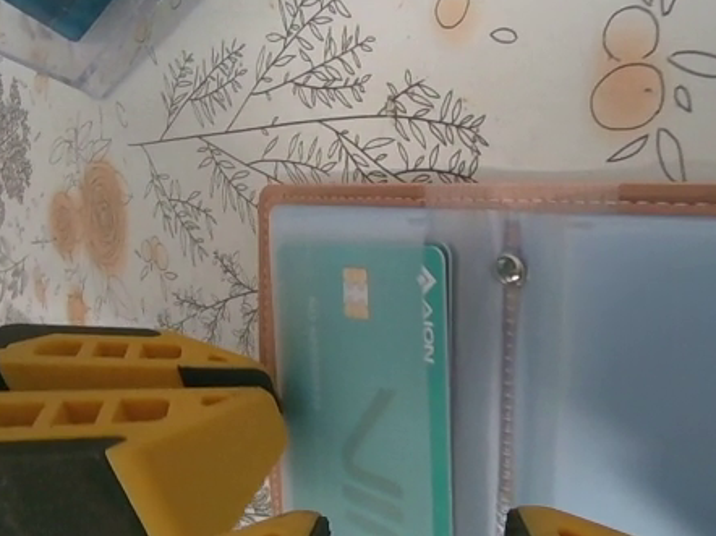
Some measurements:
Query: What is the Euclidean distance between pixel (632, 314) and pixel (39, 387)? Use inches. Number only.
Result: 5.2
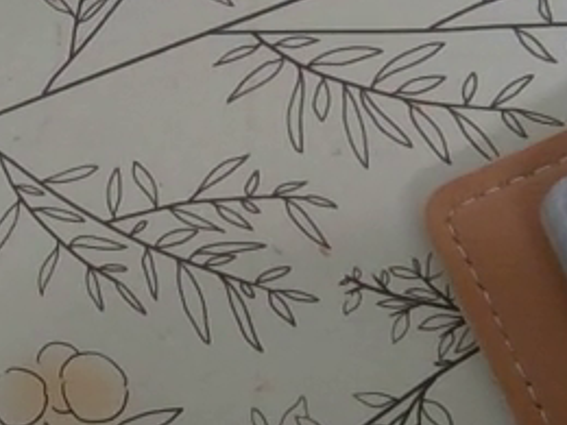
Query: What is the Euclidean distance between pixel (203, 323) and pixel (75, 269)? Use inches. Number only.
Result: 0.7
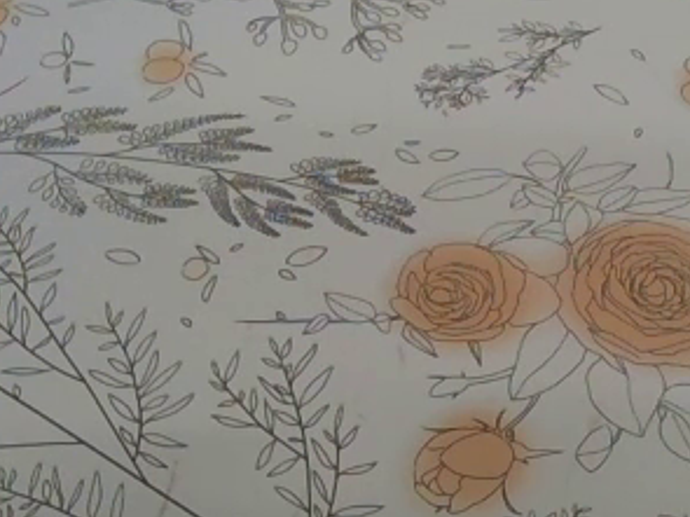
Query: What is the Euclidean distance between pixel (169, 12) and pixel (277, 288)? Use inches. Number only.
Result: 4.1
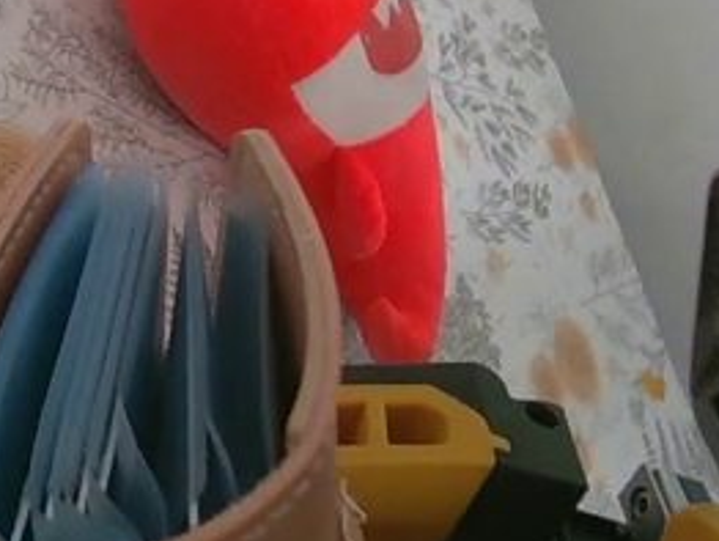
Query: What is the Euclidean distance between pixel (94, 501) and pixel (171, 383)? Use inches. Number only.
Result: 0.6
